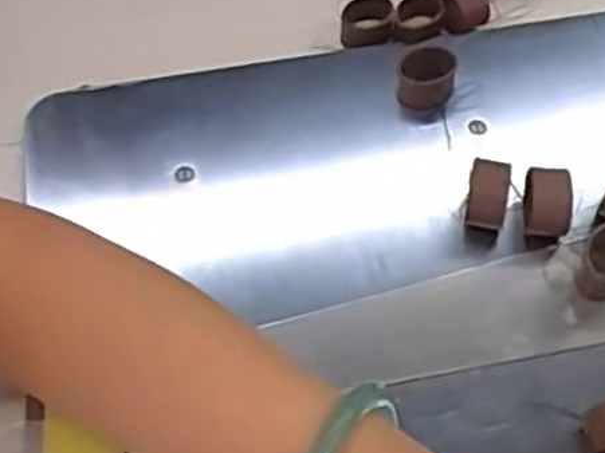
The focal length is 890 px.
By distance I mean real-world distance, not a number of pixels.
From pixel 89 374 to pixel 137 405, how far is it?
21 mm

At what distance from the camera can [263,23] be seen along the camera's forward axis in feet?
1.612

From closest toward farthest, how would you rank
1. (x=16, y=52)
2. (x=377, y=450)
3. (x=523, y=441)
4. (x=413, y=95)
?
(x=377, y=450) < (x=523, y=441) < (x=413, y=95) < (x=16, y=52)

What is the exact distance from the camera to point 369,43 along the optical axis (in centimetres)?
48.0

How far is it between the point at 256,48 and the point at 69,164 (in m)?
0.117

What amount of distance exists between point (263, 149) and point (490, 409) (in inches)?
6.95

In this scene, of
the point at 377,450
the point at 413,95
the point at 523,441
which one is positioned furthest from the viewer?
the point at 413,95

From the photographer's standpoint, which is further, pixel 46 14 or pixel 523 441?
pixel 46 14

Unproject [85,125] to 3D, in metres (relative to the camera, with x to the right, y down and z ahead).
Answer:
(-0.112, -0.053, 0.459)

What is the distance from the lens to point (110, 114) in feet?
1.510

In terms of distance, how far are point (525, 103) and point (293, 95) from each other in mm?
125

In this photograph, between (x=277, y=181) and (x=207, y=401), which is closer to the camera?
(x=207, y=401)

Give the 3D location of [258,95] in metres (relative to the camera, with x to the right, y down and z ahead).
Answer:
(-0.024, -0.070, 0.468)

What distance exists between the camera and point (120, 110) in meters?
0.460

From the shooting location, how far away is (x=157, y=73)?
46.6 cm

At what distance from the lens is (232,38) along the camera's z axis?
19.03 inches

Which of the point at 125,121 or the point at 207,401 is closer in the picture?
the point at 207,401

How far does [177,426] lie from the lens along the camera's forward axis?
0.325m

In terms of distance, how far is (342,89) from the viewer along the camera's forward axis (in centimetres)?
46.3

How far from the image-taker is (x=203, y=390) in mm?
317

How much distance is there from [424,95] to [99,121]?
168 millimetres

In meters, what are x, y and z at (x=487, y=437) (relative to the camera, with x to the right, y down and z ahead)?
(0.078, 0.088, 0.375)

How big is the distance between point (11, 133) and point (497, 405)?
27.6cm
